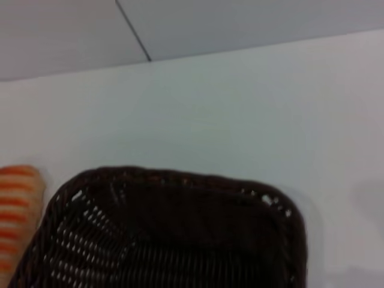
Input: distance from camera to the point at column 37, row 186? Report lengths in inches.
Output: Roughly 15.3 inches from the viewpoint.
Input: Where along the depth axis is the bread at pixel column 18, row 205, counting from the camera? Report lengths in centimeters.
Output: Looks like 37.0 centimeters.
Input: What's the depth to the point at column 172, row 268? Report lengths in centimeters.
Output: About 32.1 centimeters.
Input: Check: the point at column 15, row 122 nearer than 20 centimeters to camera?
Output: no
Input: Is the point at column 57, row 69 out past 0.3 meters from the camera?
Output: yes
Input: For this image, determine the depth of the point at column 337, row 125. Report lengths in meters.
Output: The depth is 0.351 meters.
